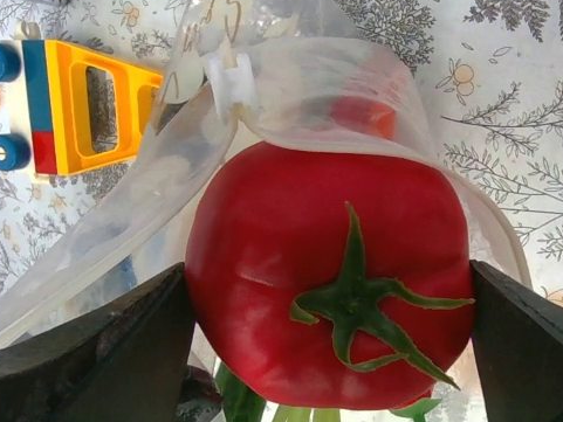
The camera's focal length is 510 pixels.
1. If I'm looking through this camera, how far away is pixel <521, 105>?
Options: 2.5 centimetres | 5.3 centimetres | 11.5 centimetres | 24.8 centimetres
24.8 centimetres
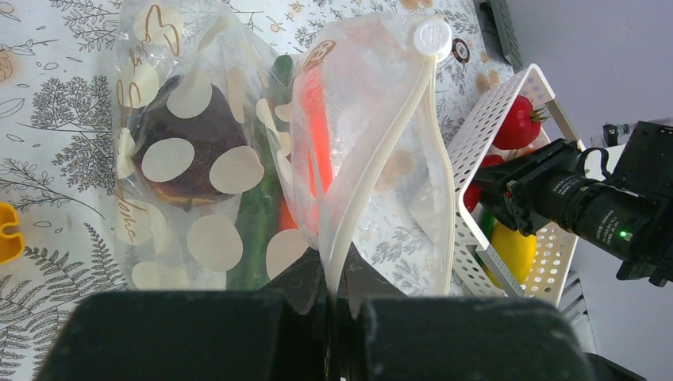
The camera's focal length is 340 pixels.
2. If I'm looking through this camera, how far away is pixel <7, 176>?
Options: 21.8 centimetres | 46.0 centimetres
21.8 centimetres
